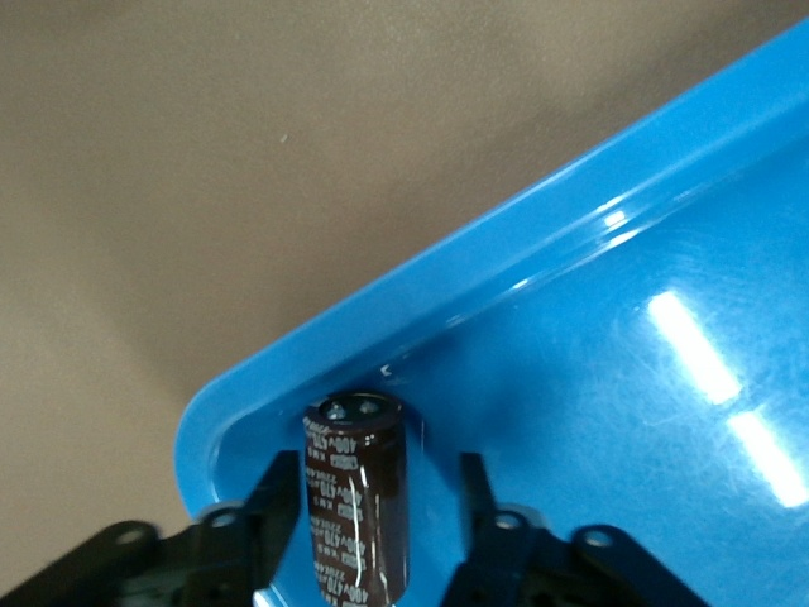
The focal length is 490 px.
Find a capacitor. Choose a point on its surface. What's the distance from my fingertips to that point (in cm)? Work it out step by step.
Where the fingertips would meet: pixel (377, 494), depth ≈ 16.4 cm
Capacitor: pixel (357, 495), depth ≈ 13.5 cm
Ahead = object depth − fingertip depth = 13.5 − 16.4 = -2.9 cm
Right of the fingertips ≈ -0.4 cm
Down from the fingertips ≈ -1.1 cm
Total distance = √(ahead² + right² + down²) = √((-2.9)² + (-0.4)² + (-1.1)²) = 3.1 cm
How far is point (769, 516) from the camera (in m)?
0.14
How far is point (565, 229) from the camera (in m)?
0.11
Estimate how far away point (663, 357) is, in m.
0.14
